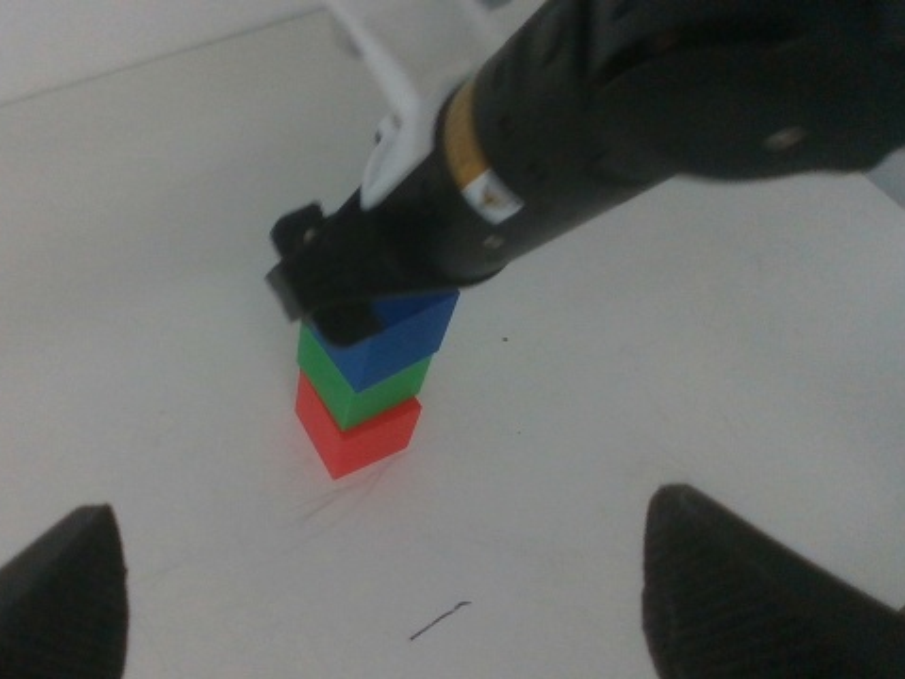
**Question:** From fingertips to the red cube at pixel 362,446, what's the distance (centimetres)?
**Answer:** 36.3 cm

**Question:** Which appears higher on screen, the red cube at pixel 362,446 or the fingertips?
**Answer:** the red cube at pixel 362,446

